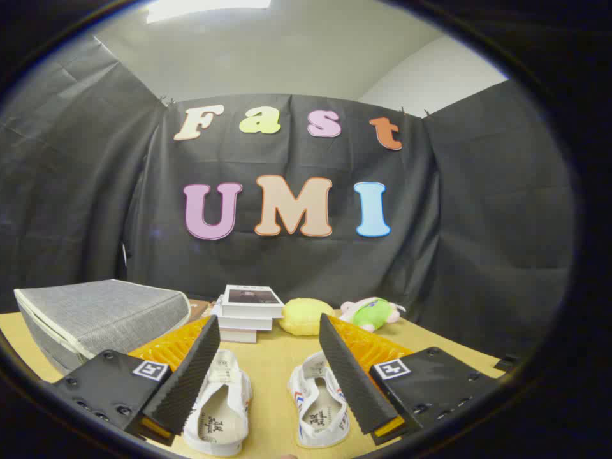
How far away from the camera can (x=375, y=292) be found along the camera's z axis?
95.2 centimetres

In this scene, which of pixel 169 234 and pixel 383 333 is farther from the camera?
pixel 169 234

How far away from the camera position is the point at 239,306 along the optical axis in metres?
0.484

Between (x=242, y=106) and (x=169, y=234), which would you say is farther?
(x=242, y=106)

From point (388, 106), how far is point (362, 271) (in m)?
1.488

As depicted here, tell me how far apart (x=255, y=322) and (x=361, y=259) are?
2.155ft

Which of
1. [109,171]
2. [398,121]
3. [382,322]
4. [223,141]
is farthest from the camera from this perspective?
[398,121]

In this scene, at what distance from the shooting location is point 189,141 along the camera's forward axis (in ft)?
3.208

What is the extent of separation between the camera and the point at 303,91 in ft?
4.184

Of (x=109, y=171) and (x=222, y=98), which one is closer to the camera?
(x=109, y=171)

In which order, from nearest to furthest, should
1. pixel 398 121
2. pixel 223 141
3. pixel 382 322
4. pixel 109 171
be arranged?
pixel 382 322 < pixel 109 171 < pixel 223 141 < pixel 398 121

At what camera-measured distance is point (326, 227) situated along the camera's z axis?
100.0cm

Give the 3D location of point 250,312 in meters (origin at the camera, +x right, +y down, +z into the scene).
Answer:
(-0.140, 0.249, 0.490)

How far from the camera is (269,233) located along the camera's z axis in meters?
0.970

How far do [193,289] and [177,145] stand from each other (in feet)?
3.118

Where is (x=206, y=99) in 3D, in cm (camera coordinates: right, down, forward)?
(-62.3, -103.5, 103.8)

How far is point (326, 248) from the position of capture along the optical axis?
0.991 m

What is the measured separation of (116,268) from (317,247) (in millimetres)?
1095

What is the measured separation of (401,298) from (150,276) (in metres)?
1.332

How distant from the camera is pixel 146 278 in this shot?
0.846 m

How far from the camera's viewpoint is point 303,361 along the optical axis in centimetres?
39.2

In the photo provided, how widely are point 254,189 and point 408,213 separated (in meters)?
0.809

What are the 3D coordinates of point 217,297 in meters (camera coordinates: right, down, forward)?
(-0.424, 0.380, 0.898)
